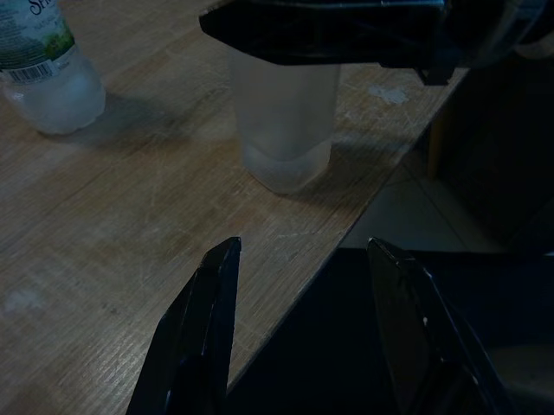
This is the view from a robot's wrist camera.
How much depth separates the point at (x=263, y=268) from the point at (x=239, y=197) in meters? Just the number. 0.03
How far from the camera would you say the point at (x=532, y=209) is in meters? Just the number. 0.87
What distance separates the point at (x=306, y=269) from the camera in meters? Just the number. 0.20
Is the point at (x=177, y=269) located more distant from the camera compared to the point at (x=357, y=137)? no
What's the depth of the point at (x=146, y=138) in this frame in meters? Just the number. 0.27
